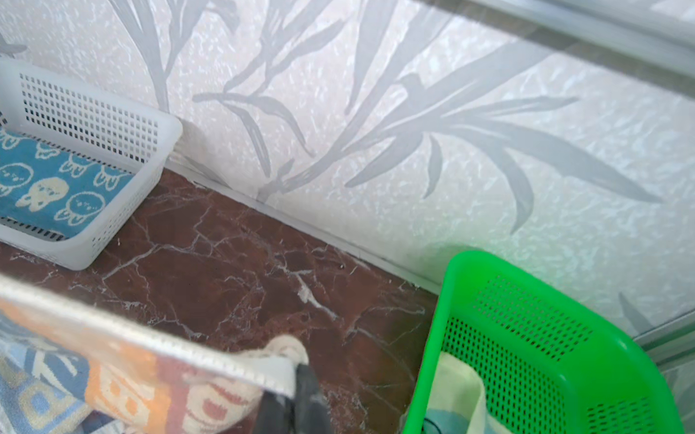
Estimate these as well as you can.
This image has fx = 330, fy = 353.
Tell me the distance from the camera to the green basket seen at (541, 302). Tell me briefly.
Answer: That's 51.5 centimetres.
Now find how far point (79, 246) is from the green basket seen at (541, 302). Tell me briefly.
Answer: Just about 58.3 centimetres.
Determine whether point (79, 246) or point (530, 231) is closer to the camera. Tell me briefly.
Answer: Point (79, 246), I think.
